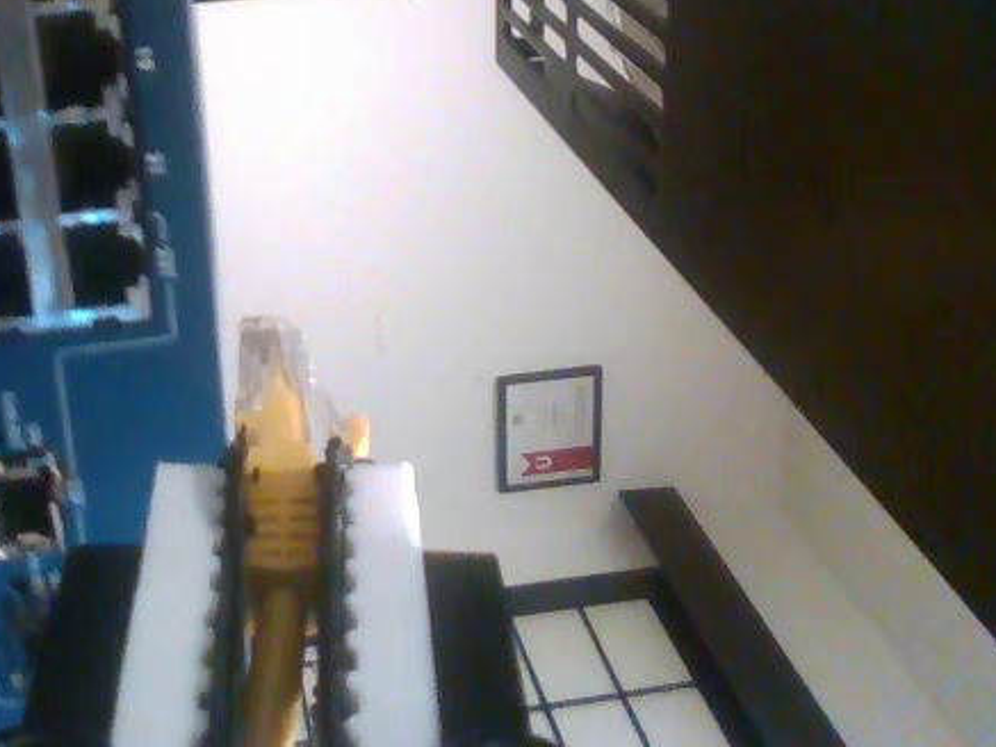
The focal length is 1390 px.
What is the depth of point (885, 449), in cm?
31.5
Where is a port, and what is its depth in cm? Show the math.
Position in the image: (80, 53)
Edges: (76, 15), (87, 105)
Size in the image = √((87 − 76)² + (105 − 15)²) = 91 px
Real size ≈ 1.1 cm
Distance from the camera = focal length × real size ÷ size in the image = 1390 × 1.1 ÷ 91 = 16.8 cm
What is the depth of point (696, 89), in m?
0.395
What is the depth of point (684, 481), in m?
4.934
